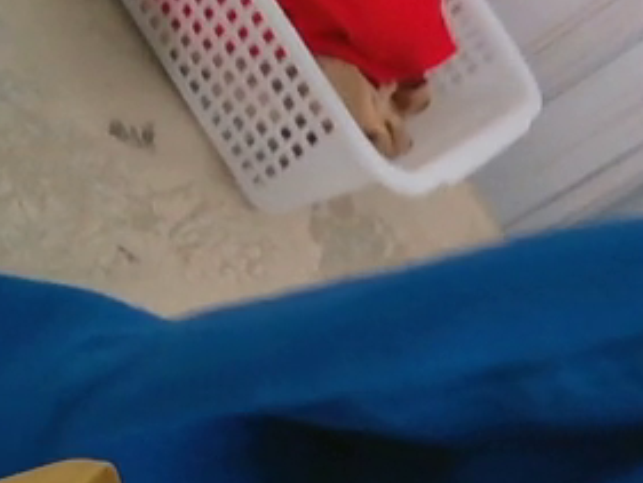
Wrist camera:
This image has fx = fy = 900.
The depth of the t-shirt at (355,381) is 140mm.
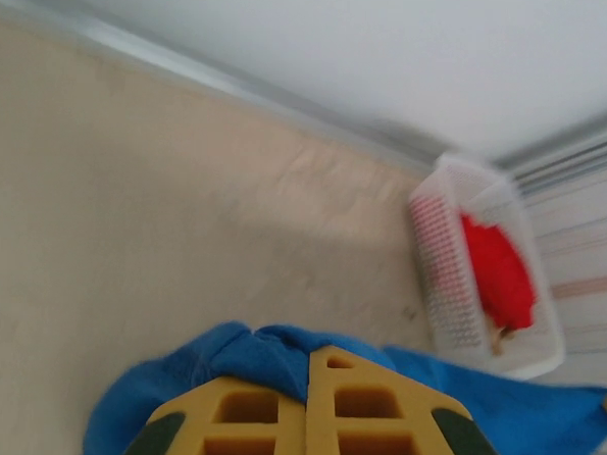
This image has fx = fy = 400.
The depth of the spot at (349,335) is 532mm.
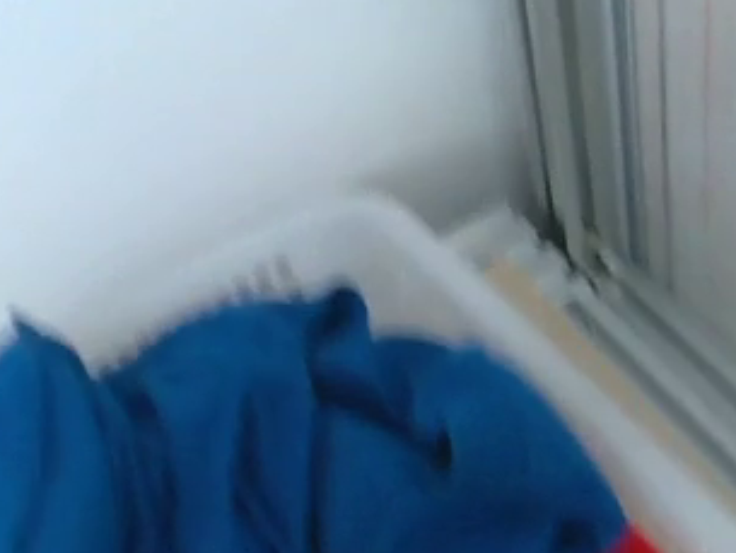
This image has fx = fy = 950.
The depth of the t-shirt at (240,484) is 305mm.
